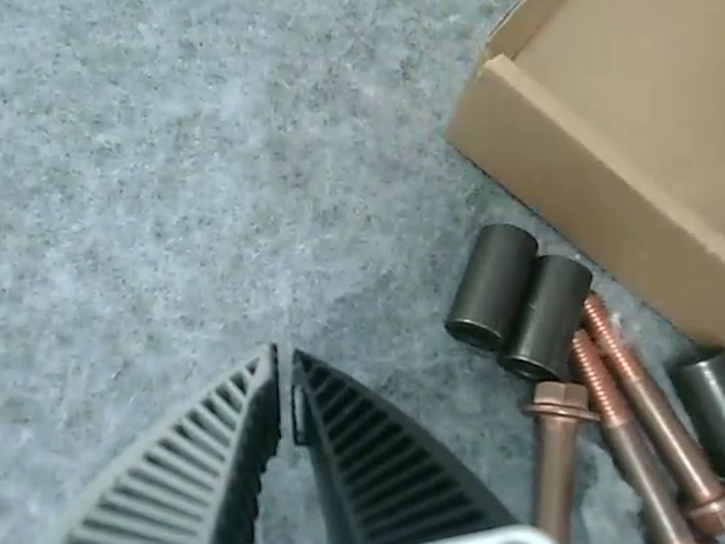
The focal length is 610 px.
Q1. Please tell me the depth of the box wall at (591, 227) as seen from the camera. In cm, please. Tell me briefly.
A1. Maybe 18.5cm.

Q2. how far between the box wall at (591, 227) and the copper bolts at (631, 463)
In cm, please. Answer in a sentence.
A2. That's roughly 6.8cm.

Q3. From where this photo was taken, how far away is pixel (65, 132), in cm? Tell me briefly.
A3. Estimated at 18.1cm.

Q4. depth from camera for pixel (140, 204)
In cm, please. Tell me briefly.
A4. Close to 17.7cm.

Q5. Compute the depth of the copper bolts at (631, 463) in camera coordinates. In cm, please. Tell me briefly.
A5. 17.3cm, roughly.

